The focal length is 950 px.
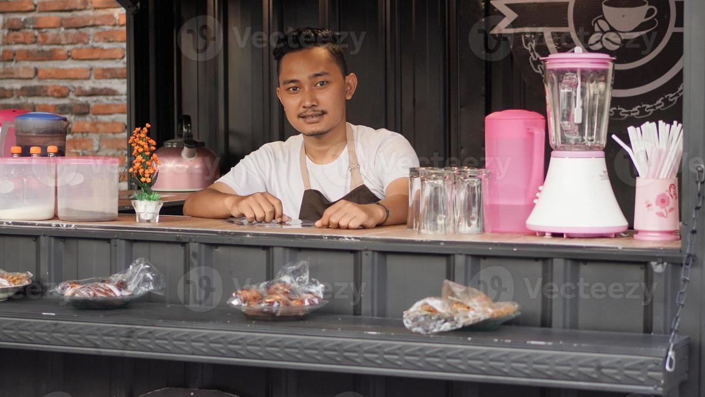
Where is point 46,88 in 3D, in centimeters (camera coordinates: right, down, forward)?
(-171, -62, 522)

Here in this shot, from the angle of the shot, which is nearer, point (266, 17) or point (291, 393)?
point (291, 393)

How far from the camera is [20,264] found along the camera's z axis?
2677 millimetres

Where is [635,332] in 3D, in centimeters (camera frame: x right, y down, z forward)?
(63, 30, 214)

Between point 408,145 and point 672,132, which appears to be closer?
point 672,132

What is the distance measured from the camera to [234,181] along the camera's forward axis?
3.64 metres

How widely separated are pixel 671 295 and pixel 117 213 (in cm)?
162

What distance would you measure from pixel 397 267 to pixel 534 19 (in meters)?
1.88

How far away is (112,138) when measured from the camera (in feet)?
16.7

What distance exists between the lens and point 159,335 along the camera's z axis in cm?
220

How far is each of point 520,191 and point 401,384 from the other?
1.90ft

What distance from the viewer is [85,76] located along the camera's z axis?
16.8 ft

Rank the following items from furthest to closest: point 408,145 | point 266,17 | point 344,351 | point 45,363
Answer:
1. point 266,17
2. point 408,145
3. point 45,363
4. point 344,351

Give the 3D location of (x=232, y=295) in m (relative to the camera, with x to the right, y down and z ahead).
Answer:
(-0.30, 0.25, 2.39)

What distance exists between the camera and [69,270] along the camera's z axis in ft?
8.64

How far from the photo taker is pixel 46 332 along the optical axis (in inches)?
90.5

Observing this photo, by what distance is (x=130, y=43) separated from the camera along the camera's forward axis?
14.6ft

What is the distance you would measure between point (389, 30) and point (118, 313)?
213cm

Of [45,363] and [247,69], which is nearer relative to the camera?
[45,363]

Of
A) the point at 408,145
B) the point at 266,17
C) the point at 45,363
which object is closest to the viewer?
the point at 45,363

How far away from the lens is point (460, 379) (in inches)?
79.2

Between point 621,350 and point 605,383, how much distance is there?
2.9 inches

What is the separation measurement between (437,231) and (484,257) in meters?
0.22
